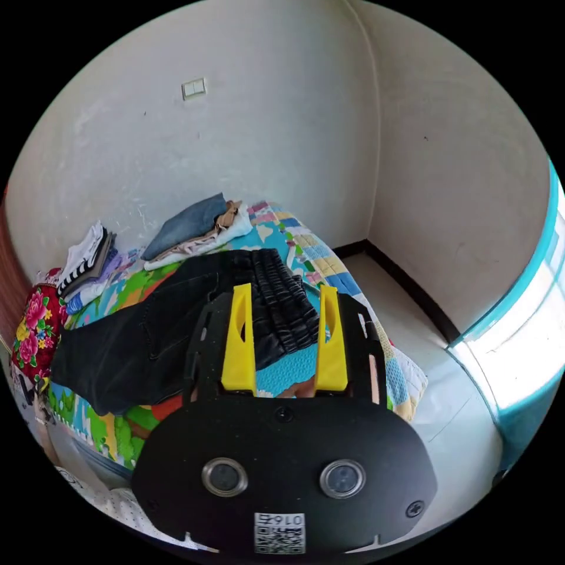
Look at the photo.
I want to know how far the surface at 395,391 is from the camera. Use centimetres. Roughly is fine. 28 cm
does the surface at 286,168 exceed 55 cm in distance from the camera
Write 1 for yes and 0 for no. 1
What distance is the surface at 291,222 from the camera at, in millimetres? 916 mm
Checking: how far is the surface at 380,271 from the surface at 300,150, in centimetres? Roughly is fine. 165 cm
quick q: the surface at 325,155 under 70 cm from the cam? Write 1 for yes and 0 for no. 0
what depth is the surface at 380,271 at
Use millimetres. 1890 mm
